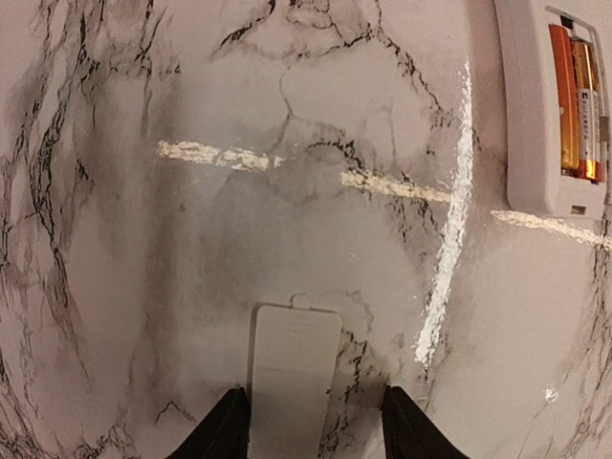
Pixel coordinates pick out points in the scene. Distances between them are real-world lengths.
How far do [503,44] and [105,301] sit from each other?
0.151 m

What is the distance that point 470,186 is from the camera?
3.41 inches

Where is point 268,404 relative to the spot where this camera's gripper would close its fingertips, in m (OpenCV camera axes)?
(-0.015, 0.002, 0.002)

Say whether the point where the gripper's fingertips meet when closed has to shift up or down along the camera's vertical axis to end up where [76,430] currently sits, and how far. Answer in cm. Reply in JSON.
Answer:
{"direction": "down", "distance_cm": 3.3}

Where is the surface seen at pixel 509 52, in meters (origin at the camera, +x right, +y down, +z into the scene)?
(0.059, -0.055, 0.074)

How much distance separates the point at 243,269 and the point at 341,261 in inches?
1.09

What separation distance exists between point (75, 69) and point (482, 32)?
0.444 ft

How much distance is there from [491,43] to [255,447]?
15.9 centimetres

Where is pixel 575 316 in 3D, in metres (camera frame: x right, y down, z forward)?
(0.102, 0.031, 0.093)

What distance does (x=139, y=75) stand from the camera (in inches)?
3.16

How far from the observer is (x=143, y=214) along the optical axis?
86 mm

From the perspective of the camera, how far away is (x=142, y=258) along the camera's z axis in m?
0.088

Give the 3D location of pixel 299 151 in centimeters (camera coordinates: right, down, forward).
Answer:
(-0.3, -2.3, 8.5)

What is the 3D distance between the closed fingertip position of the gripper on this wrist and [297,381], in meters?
0.010

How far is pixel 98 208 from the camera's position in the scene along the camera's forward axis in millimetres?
86

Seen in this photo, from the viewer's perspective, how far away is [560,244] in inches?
3.52

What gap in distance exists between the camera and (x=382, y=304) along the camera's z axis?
0.298 ft

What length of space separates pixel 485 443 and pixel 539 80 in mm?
131

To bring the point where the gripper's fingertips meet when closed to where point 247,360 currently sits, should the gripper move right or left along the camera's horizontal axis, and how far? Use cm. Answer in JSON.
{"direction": "left", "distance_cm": 2.1}

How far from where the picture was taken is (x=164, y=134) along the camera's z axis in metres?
0.083

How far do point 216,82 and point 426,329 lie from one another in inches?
3.76

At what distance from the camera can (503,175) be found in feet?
0.283
